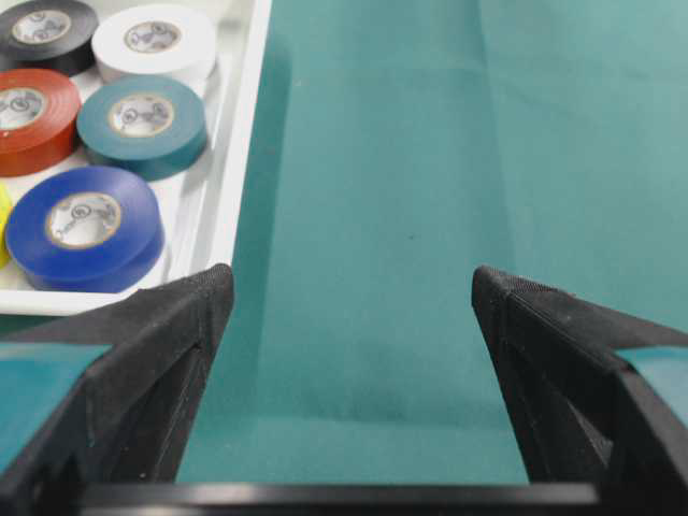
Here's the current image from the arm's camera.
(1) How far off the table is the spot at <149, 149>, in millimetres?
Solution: 22mm
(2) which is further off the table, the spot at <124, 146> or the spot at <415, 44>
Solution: the spot at <124, 146>
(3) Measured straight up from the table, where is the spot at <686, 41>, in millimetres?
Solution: 0mm
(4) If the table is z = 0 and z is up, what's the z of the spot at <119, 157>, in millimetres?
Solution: 22mm
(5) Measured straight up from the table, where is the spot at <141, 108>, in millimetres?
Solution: 18mm
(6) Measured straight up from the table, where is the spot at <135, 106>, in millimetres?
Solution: 19mm
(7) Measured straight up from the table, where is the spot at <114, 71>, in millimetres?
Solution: 21mm
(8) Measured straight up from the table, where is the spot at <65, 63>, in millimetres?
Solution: 16mm
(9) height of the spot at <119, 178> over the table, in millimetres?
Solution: 22mm
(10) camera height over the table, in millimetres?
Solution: 289mm
